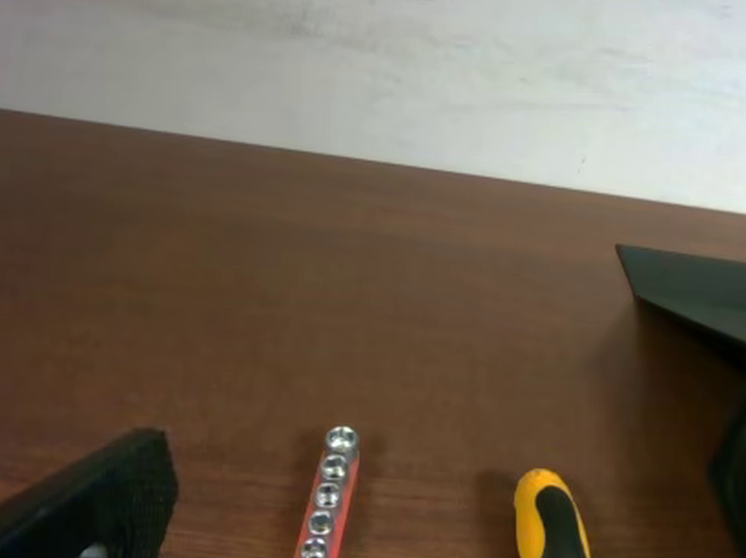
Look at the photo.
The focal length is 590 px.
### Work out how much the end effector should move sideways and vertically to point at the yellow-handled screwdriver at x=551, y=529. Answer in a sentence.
Correction is 1.5 inches right and 5.5 inches down.

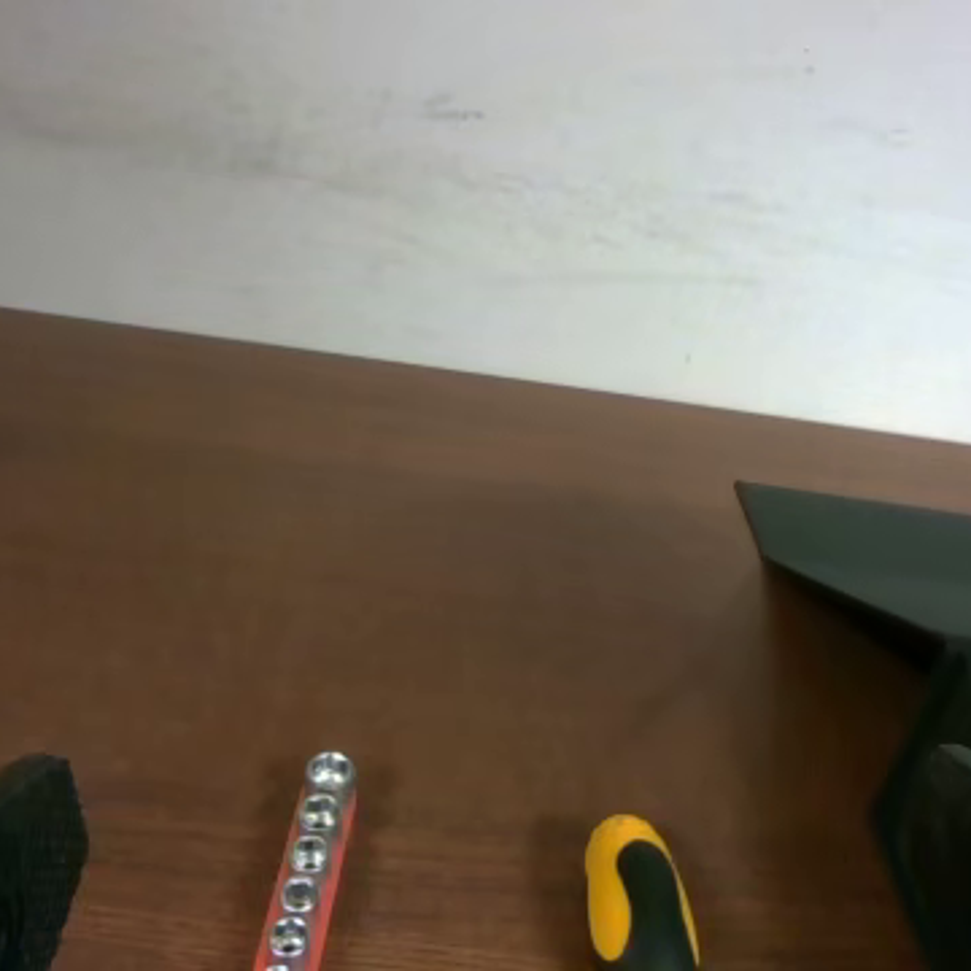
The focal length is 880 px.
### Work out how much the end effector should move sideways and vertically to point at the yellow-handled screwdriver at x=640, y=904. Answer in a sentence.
Correction is 1.5 inches right and 5.5 inches down.

